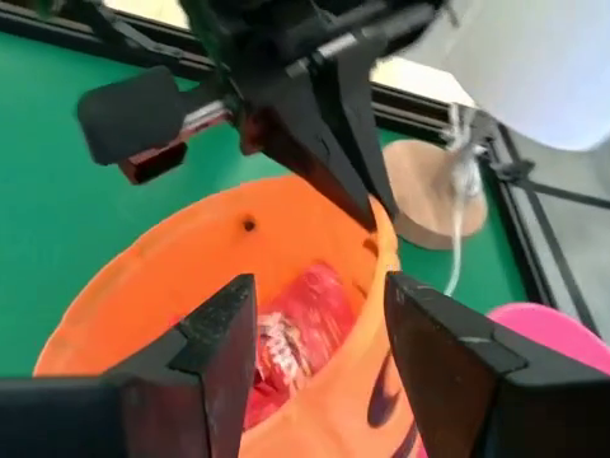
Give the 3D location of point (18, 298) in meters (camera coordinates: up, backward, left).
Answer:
(-0.052, -0.296, 0.217)

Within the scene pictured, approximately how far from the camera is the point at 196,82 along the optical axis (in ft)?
1.599

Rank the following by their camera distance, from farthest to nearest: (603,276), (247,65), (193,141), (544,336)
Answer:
(603,276)
(193,141)
(544,336)
(247,65)

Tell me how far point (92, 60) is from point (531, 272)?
1.833ft

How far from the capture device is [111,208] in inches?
14.25

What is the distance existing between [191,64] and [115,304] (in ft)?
1.154

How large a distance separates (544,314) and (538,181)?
7.192 ft

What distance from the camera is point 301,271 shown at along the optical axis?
0.742ft

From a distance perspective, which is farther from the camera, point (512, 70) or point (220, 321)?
point (512, 70)

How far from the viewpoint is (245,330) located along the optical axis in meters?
0.086

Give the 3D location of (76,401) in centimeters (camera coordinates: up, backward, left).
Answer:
(-1.4, -3.3, 1.9)

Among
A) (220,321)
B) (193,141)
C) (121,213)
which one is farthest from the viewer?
(193,141)

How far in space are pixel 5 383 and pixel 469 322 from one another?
0.230 ft

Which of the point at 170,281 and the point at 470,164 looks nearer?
the point at 170,281

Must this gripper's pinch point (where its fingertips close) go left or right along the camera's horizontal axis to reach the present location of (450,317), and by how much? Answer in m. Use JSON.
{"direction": "right", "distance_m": 0.024}

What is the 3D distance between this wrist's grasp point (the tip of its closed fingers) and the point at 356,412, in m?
0.040

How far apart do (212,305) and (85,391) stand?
0.049 meters

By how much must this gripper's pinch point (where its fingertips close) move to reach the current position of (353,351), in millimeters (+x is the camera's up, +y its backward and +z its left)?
(-18, -12, -11)

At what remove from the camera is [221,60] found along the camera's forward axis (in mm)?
180

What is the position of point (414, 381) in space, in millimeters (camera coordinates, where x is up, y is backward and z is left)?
(-32, -89, -23)

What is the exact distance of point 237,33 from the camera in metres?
0.170

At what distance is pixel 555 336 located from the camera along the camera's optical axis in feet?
1.068

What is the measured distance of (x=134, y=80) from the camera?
156 millimetres

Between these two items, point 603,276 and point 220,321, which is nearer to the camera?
point 220,321

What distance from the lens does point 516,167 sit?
564 millimetres

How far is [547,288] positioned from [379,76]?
358 mm

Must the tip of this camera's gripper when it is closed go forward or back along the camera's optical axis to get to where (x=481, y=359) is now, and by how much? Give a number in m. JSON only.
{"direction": "back", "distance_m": 0.045}
